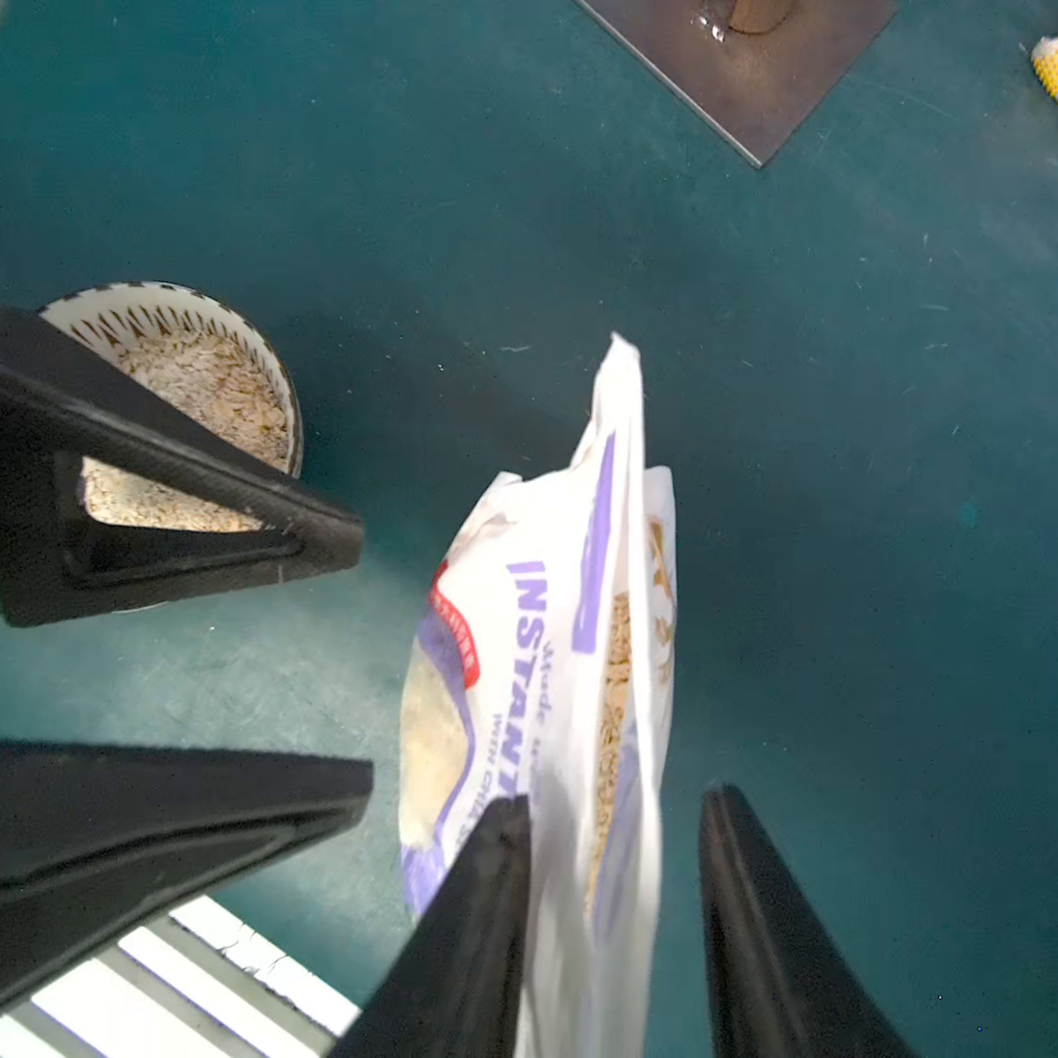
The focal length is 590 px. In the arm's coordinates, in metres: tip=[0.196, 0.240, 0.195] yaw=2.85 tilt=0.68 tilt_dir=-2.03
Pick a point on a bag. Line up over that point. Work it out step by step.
Bag: at (575, 594)
Where the gripper would land: (598, 845)
Offset right in the image ≈ -0.004 m
Offset up in the image ≈ 0.037 m
Image right, in the arm's axes = (cos(yaw), sin(yaw)) = (cos(2.85), sin(2.85)) = (-0.958, 0.287)
Image up, in the arm's axes = (-sin(yaw), cos(yaw)) = (-0.287, -0.958)
Move = offset right × image right + offset up × image up = -0.004 × (-0.958, 0.287) + 0.037 × (-0.287, -0.958) = (-0.007, -0.037) m
Goal = tip + move = (0.196, 0.240) + (-0.007, -0.037) = (0.189, 0.203) m
Length of the move = √((-0.007)² + (-0.037)²) = 0.038 m
Lined up already (within 0.02 m)? 0.038 ≥ 0.02, so no
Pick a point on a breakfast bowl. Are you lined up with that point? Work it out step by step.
Breakfast bowl: at (180, 366)
Where the gripper would land: (598, 845)
Offset right in the image ≈ -0.147 m
Offset up in the image ≈ 0.126 m
Image right, in the arm's axes = (cos(yaw), sin(yaw)) = (cos(2.85), sin(2.85)) = (-0.958, 0.287)
Image up, in the arm's axes = (-sin(yaw), cos(yaw)) = (-0.287, -0.958)
Move = offset right × image right + offset up × image up = -0.147 × (-0.958, 0.287) + 0.126 × (-0.287, -0.958) = (0.105, -0.163) m
Goal = tip + move = (0.196, 0.240) + (0.105, -0.163) = (0.301, 0.077) m
Length of the move = √(0.105² + (-0.163)²) = 0.194 m
Lined up (within 0.02 m)? 0.194 ≥ 0.02, so no
